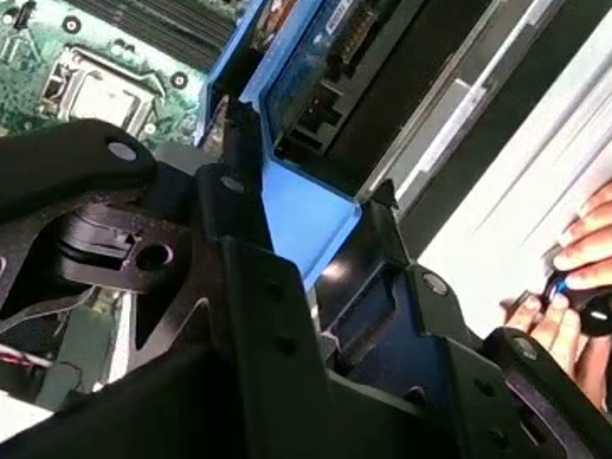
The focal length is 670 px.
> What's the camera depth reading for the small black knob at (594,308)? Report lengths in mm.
I'd say 524 mm.
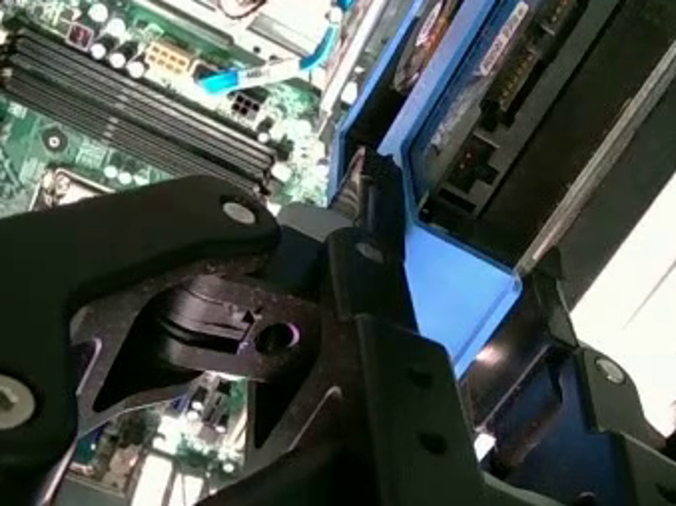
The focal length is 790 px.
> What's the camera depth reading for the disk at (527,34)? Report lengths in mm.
I'd say 140 mm.
